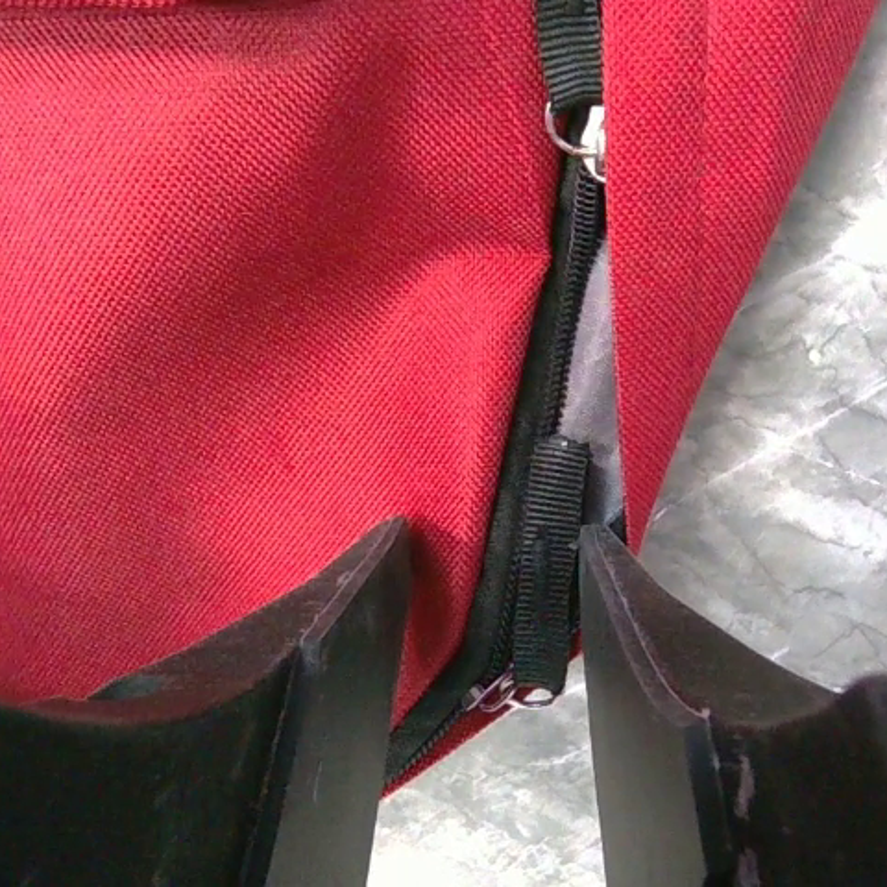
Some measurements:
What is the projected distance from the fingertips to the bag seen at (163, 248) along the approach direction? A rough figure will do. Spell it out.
thirty-two millimetres
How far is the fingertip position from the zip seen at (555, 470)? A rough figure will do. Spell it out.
eighteen millimetres
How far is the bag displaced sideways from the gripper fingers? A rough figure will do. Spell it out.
left fifty-six millimetres
